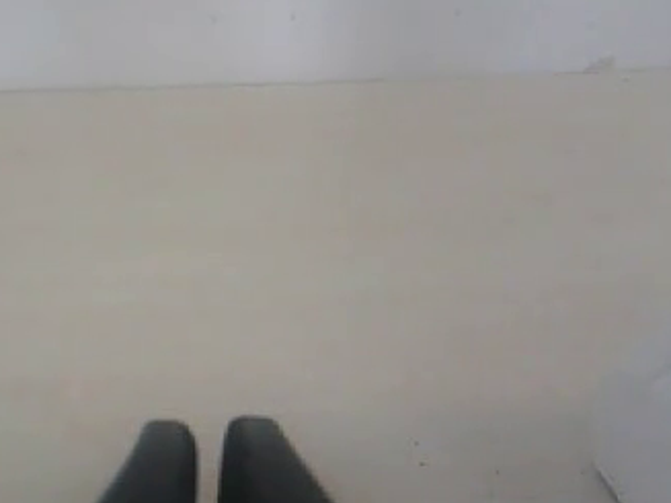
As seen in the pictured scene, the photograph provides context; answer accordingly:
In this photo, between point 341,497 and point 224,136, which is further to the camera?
point 224,136

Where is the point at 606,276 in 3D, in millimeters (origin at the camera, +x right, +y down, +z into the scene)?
(98, 9, 385)

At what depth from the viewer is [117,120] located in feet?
1.61

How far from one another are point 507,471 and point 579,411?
0.04 m

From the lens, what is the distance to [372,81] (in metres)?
0.54

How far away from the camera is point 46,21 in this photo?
49.5cm

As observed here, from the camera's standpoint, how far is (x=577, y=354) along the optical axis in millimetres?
343

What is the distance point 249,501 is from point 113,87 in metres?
0.45

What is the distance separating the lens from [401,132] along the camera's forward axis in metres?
0.49

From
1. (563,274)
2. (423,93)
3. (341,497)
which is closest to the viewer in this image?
(341,497)

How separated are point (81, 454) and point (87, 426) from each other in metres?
0.01

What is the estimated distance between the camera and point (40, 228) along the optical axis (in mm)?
398

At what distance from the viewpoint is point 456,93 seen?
1.739 ft

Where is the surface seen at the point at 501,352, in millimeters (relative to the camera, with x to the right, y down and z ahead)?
(54, 33, 341)

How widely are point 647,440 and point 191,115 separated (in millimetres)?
297

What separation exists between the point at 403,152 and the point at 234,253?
0.381ft

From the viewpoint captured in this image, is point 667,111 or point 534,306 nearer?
point 534,306

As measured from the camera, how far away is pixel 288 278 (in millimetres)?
374

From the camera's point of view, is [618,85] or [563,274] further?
[618,85]

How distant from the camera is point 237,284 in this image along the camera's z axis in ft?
1.21

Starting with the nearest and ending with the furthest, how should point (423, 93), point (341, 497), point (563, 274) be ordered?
point (341, 497), point (563, 274), point (423, 93)

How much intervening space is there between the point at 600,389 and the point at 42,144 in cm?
28.6

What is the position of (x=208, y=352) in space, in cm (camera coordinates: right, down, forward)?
(-4.2, 3.3, 33.3)
